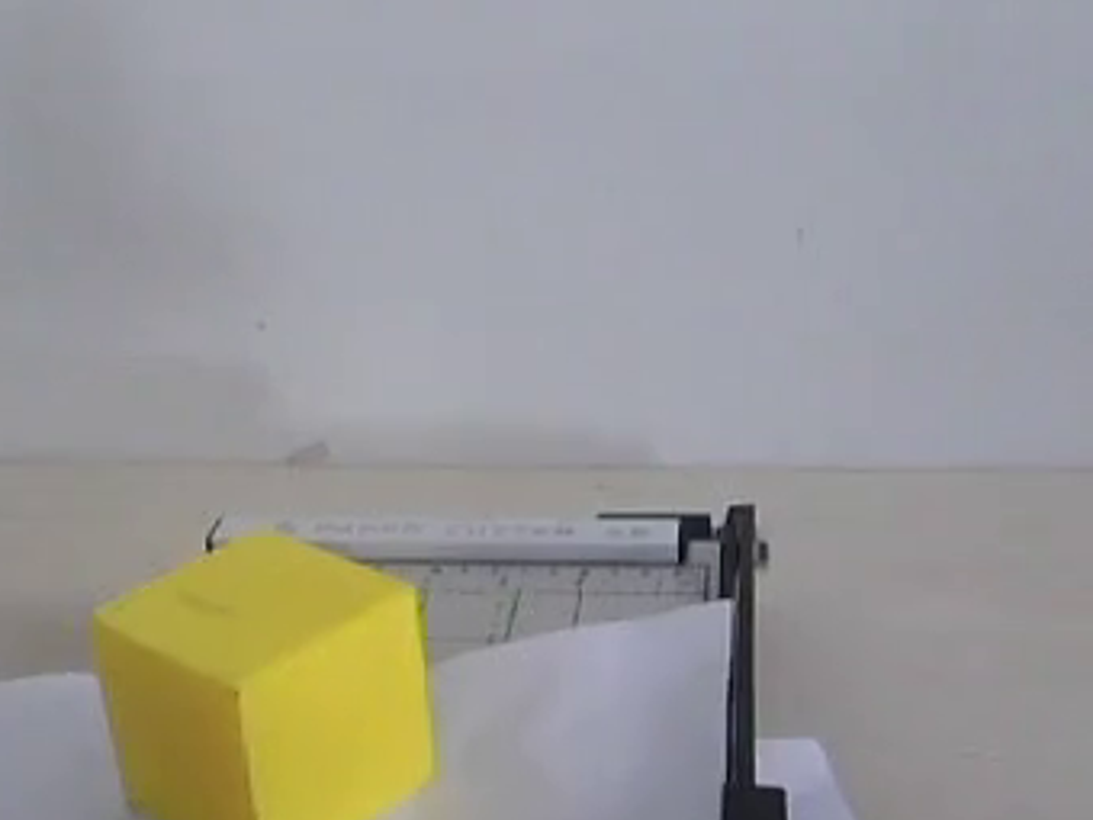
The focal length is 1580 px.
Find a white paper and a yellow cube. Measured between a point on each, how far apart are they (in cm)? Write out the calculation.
White paper: at (580, 738), depth ≈ 43.5 cm
Yellow cube: at (258, 673), depth ≈ 37.2 cm
Offset across the image ≈ 8.4 cm
Depth offset = 43.5 − 37.2 = 6.3 cm
Distance = √(offset across the image² + depth offset²) = √(8.4² + 6.3²) = 10.5 cm
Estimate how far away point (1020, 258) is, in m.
0.602
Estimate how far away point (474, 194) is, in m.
0.635
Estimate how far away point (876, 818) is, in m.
0.460
